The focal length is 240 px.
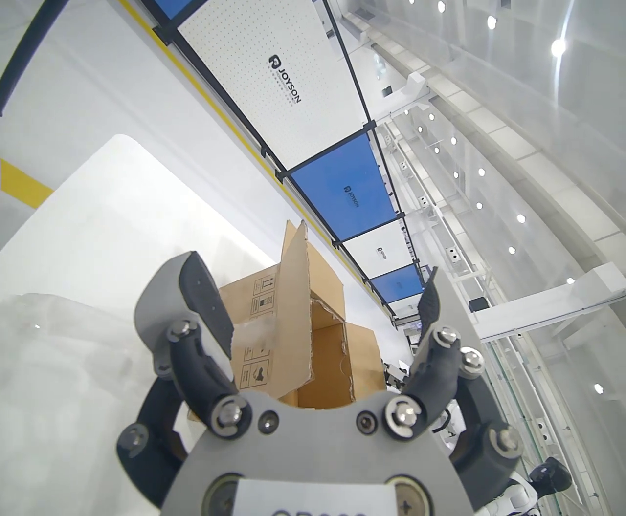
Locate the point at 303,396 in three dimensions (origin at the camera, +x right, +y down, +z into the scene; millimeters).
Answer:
(-36, 345, 576)

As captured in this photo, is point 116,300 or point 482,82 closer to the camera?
point 116,300

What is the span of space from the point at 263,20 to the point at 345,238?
8.405ft

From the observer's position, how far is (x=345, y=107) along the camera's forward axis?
85.34 inches

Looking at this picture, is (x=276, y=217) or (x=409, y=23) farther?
(x=409, y=23)

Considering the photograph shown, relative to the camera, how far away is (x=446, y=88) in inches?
233.04

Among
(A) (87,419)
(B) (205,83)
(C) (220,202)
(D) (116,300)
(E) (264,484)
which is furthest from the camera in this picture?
(B) (205,83)

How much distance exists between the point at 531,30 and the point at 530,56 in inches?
17.60

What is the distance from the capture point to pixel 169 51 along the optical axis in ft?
5.287

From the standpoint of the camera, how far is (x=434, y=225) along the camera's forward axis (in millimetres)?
6726

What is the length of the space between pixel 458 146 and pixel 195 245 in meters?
7.817

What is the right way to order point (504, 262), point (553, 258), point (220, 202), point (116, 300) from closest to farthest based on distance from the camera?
1. point (116, 300)
2. point (220, 202)
3. point (553, 258)
4. point (504, 262)

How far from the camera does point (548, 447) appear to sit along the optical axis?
4626 millimetres

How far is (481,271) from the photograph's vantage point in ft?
20.171

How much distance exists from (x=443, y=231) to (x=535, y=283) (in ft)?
8.275

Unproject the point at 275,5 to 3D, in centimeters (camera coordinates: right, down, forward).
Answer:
(-31.4, -184.3, 157.0)

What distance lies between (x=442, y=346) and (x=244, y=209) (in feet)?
6.213

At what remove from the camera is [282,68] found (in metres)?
1.887

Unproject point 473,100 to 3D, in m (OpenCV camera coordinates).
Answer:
(3.878, -3.964, 5.553)

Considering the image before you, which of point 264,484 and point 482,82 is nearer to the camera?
point 264,484

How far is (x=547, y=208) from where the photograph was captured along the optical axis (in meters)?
4.784

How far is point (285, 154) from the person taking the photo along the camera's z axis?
2.472 metres

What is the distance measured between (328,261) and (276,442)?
308.2 cm
